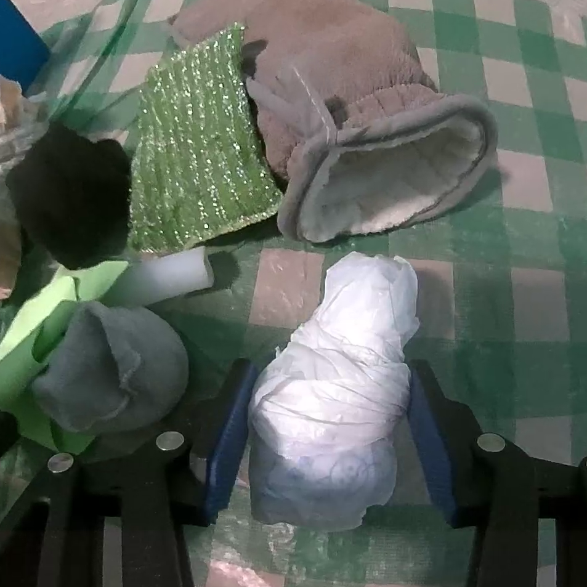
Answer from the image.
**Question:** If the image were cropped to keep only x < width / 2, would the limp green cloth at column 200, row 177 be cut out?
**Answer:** No.

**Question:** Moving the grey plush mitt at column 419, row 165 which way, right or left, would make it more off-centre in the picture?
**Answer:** Right.

